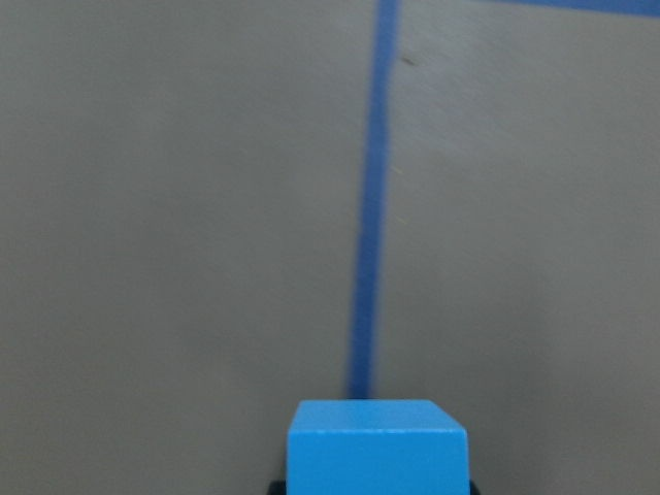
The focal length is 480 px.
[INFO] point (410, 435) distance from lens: 13.1 centimeters.
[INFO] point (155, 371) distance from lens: 20.1 centimeters.
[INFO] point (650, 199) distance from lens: 20.7 centimeters.
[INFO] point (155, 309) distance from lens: 20.4 centimeters.
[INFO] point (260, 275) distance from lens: 20.4 centimeters.
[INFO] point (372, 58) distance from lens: 22.2 centimeters.
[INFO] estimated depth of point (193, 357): 20.1 centimeters.
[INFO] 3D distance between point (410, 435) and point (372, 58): 16.7 centimeters.
